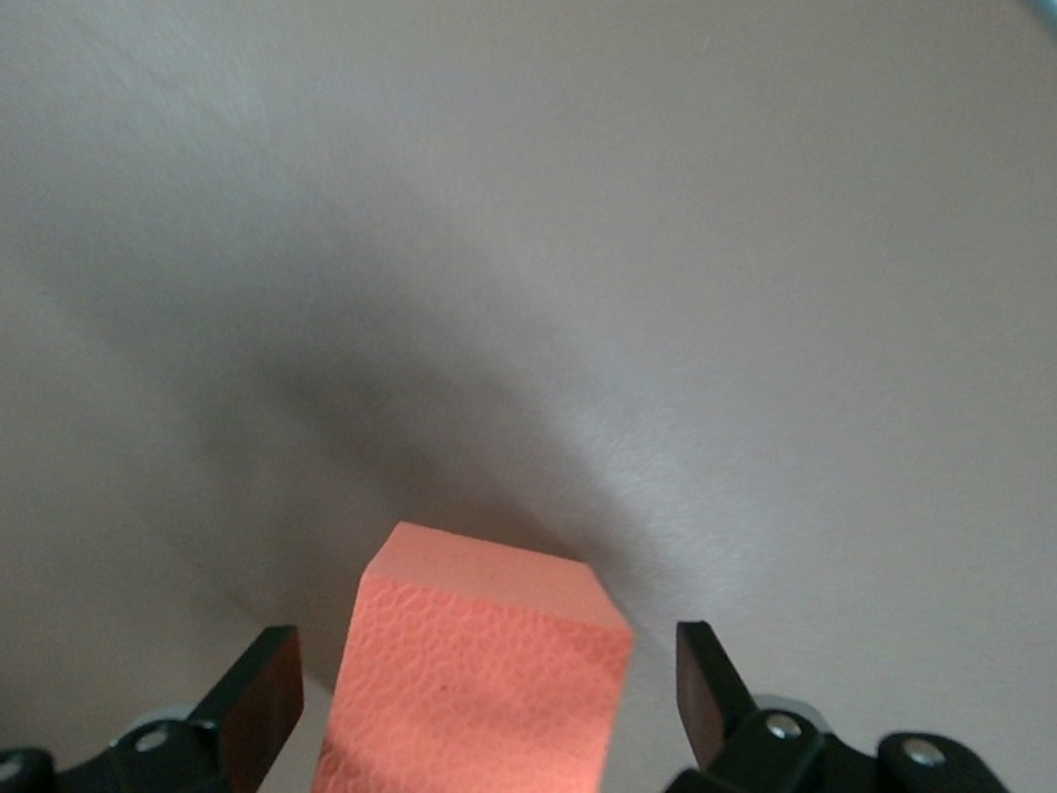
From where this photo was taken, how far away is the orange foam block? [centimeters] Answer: Approximately 13.4 centimeters
